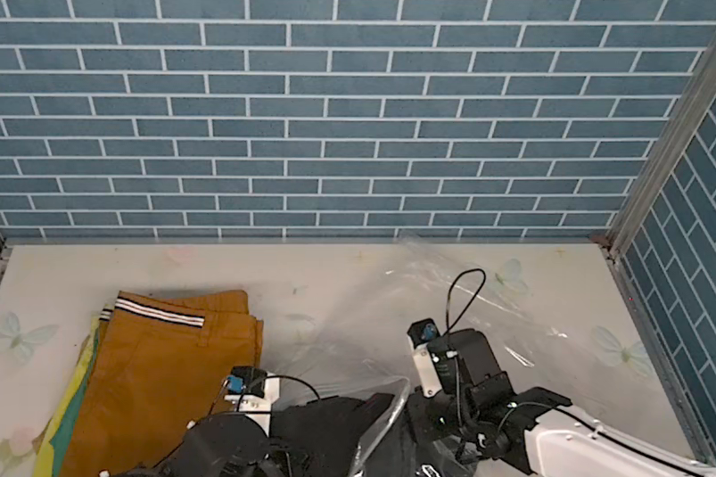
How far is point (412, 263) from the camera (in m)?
1.130
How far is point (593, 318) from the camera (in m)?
1.122
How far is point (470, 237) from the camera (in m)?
1.275
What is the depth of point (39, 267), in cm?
120.1
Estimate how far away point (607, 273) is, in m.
1.199
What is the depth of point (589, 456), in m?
0.568
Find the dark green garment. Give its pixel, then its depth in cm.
(60, 448), 87.7 cm
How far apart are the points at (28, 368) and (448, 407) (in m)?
0.672
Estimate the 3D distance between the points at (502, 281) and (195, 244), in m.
0.571
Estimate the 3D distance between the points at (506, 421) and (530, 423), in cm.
2.2
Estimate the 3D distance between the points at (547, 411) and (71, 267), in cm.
87.1
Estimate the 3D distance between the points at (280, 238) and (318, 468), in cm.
61.7
